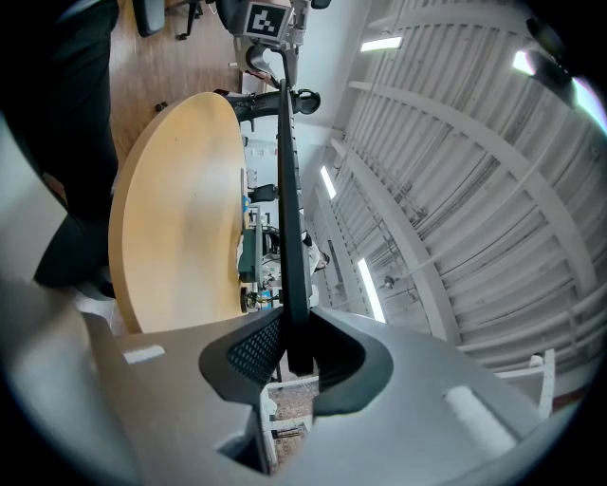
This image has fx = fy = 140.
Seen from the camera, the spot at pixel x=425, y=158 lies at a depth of 5 feet.
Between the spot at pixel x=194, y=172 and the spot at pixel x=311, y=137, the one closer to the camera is the spot at pixel x=194, y=172.
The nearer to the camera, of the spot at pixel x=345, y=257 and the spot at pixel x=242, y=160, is the spot at pixel x=242, y=160.
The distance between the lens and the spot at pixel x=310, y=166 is 14 feet.
